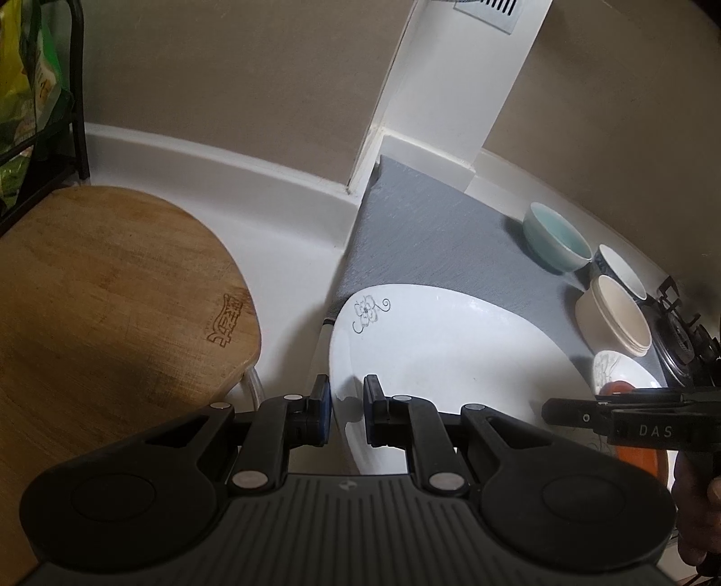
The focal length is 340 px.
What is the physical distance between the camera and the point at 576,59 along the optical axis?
379mm

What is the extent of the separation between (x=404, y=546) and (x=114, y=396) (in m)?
0.17

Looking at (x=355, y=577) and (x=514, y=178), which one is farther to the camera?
(x=514, y=178)

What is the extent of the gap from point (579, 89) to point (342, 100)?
526mm

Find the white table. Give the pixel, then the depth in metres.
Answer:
(289, 280), 0.265 metres

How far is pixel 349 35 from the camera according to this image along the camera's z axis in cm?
18.2

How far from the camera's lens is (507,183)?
1.898 feet

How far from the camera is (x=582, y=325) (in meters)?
0.35

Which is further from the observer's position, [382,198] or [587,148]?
[587,148]

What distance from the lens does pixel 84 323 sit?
163 millimetres

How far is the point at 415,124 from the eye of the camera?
422 mm

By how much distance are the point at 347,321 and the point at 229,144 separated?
0.636ft

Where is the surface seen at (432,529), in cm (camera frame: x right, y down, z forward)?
(1.4, 3.9, 4.6)

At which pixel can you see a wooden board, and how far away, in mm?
(113,293), 184 mm

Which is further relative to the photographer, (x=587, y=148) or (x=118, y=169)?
(x=587, y=148)

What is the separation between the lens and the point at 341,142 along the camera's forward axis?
0.24 meters

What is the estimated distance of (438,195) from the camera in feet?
1.41

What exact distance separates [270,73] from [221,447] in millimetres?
253

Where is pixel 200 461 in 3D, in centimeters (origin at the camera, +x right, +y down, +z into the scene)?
(-3.4, 3.6, 6.4)
